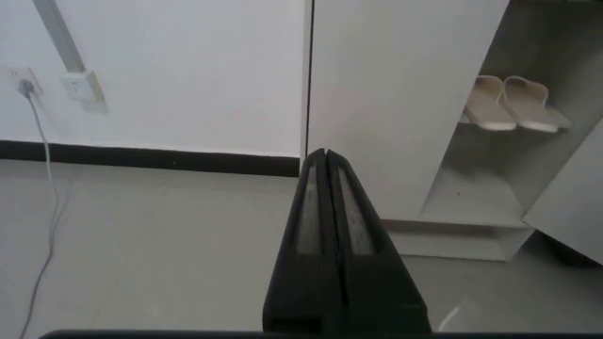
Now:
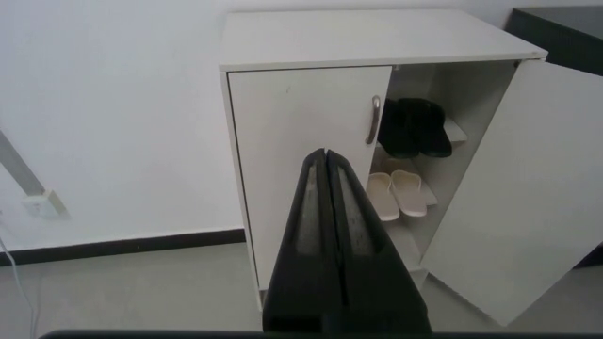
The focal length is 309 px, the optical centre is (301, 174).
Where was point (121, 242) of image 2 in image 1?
[156, 152]
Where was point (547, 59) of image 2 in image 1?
out of view
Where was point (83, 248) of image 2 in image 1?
[117, 153]
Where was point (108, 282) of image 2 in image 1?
[137, 192]
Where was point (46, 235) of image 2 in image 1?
[83, 130]
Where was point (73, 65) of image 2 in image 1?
out of view
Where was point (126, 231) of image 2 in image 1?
[164, 139]
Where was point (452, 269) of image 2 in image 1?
[580, 227]
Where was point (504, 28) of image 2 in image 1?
out of view
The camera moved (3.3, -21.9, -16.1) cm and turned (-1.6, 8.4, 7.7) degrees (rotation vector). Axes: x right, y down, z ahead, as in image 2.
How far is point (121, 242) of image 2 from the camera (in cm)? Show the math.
Match in image 1: (156, 152)
Lens distortion: small
Corrected for the turn = (156, 152) rotated by (1.6, -8.4, -7.7) degrees = (94, 166)
Shift in y = 166 - 242 = -76 px
Pixels from centre = 166 - 174 = -8 px
Depth = (focal length · move down - pixels from centre · move ahead) / shift = (309 · (-21.9) - (-8) · (-16.1)) / (-76) = (-6767.1 - 128.8) / (-76) = -6895.9 / (-76) = 90.7 cm
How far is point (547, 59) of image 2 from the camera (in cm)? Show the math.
Match in image 1: out of view, so can't triangulate
Estimated depth ≈ 57.1 cm
